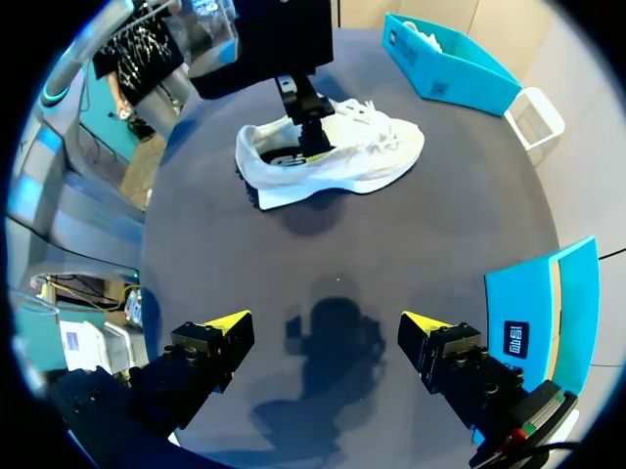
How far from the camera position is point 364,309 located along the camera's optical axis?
0.266 m

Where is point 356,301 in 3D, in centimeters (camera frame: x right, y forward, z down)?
(4.0, 26.9, 8.3)

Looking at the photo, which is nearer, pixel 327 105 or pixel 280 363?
pixel 327 105

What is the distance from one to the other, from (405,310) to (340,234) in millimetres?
142

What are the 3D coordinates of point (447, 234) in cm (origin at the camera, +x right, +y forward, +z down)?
(19.0, 28.5, -1.0)

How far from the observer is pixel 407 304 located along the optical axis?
0.264 metres

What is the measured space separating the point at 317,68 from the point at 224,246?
495 mm

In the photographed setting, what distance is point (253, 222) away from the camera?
303 millimetres

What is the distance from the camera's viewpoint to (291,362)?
25.0cm

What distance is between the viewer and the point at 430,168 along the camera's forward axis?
1.031 feet

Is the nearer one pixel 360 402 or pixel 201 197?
pixel 360 402

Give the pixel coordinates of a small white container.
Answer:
[537,117]

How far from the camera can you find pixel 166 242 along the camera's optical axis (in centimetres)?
30.2

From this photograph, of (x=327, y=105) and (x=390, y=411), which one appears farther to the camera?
(x=390, y=411)

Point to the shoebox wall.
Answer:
[543,304]

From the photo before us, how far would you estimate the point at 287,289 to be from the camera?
276mm

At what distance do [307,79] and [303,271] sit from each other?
23.1 cm

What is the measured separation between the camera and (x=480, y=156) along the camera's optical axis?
0.321 m

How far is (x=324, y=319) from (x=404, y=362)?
0.134 m
